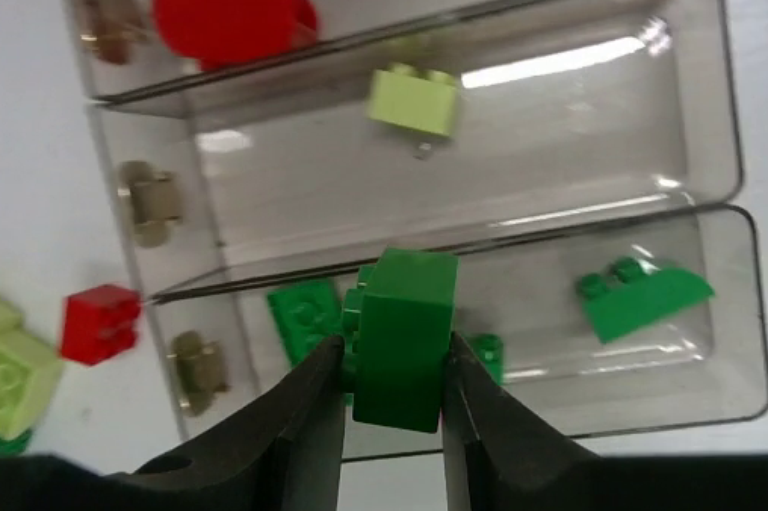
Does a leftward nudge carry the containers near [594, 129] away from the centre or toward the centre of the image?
Toward the centre
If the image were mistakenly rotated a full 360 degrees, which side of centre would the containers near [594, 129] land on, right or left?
Right
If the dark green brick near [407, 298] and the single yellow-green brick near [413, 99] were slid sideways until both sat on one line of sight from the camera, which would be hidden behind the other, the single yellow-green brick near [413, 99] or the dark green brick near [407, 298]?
The single yellow-green brick
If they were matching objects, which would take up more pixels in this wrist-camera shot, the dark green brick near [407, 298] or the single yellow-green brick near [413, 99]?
The dark green brick
